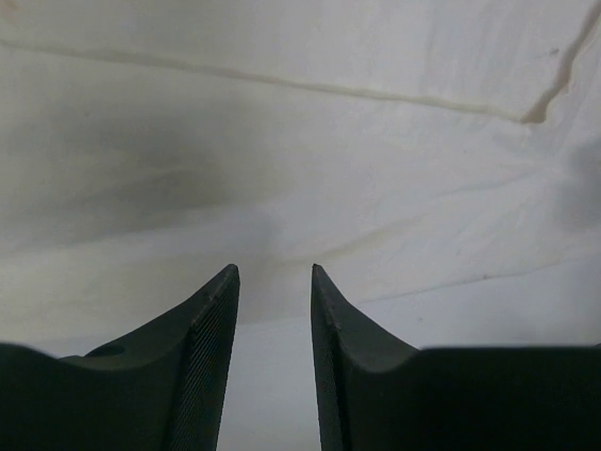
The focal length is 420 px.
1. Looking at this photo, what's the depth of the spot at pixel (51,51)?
12.0cm
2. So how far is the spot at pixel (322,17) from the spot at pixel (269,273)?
11.2cm
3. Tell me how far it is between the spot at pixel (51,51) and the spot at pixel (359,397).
12.9cm
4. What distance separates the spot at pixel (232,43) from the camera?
14.5cm
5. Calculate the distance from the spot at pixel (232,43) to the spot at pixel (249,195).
5.9cm
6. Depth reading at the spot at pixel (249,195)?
17.5cm
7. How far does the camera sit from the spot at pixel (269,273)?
19.9cm
